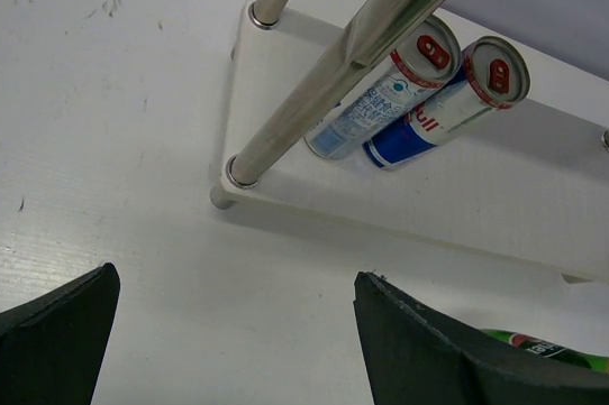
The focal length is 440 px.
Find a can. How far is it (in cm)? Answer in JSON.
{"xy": [492, 81], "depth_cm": 29.3}
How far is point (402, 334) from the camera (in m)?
0.102
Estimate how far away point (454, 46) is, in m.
0.287
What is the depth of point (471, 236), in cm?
42.7
